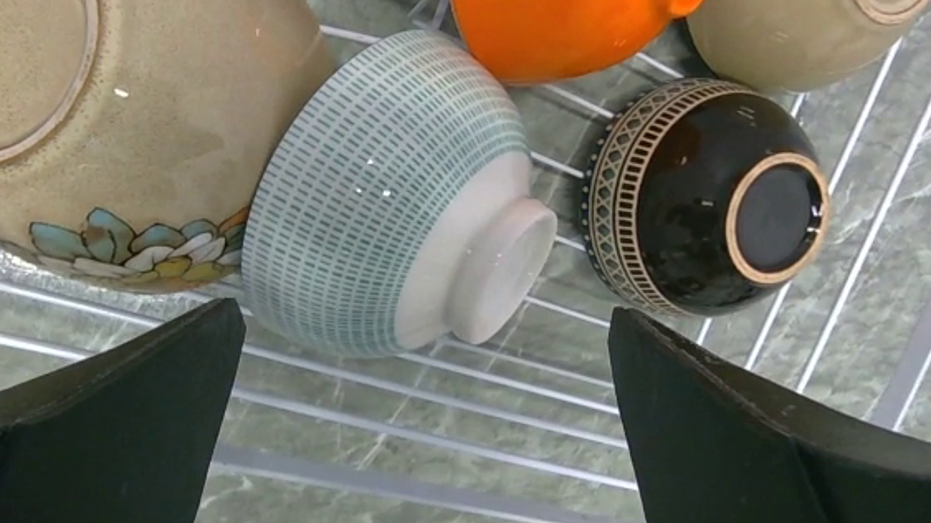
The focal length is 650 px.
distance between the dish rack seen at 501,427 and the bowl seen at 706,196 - 162 millimeters
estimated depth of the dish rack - 340 millimeters
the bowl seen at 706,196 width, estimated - 97 millimeters
